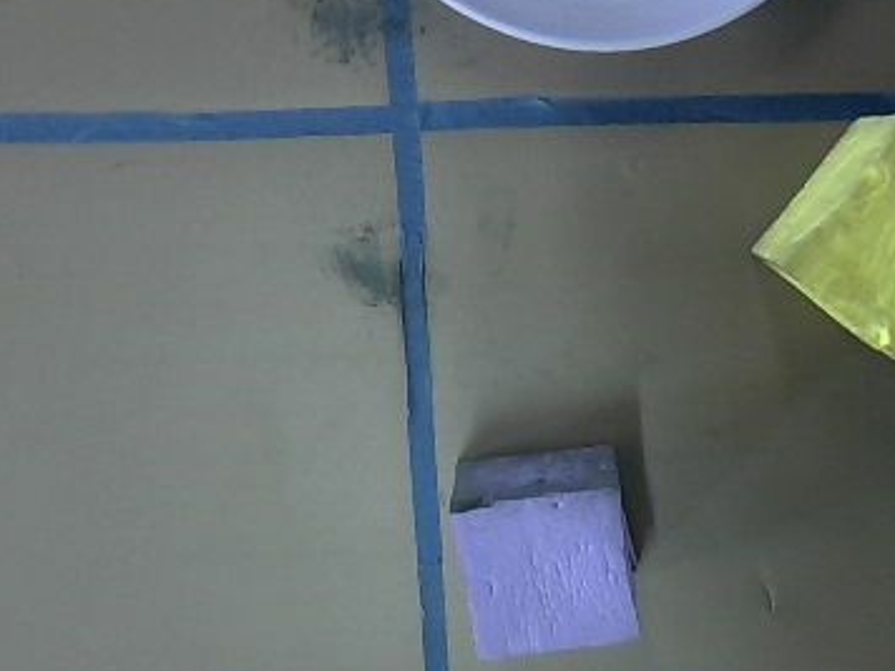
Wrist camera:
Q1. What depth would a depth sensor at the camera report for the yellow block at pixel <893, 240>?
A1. 38.1 cm.

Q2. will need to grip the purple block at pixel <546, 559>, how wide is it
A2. 6.1 cm.

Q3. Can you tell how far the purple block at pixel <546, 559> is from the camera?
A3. 40.6 cm.

